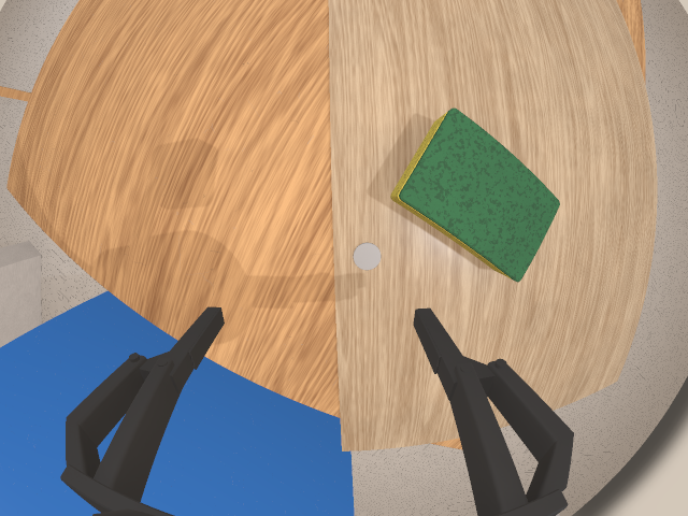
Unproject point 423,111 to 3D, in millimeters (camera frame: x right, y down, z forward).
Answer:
(54, -101, 166)

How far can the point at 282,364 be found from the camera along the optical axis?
0.676 feet

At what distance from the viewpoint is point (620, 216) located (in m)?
0.182

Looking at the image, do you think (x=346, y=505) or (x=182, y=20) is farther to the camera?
(x=346, y=505)

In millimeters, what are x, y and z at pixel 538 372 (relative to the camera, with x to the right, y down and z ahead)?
(196, 115, 214)

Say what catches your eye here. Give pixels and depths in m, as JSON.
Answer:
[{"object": "sponge", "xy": [477, 195], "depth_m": 0.146}, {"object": "coin", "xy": [367, 256], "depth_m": 0.184}]

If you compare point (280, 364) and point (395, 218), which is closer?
point (395, 218)

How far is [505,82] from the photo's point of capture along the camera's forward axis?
0.159 metres

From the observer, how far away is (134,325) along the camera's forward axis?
51.4 cm

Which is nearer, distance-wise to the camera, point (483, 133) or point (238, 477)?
point (483, 133)

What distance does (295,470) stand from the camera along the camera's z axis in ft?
1.345

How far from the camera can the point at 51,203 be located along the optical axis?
17.1cm

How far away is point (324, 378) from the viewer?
20.9 cm

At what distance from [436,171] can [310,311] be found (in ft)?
0.418

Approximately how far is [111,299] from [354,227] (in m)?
0.702

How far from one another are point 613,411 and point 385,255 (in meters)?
2.356

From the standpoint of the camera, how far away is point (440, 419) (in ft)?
0.723

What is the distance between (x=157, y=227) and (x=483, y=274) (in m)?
0.254
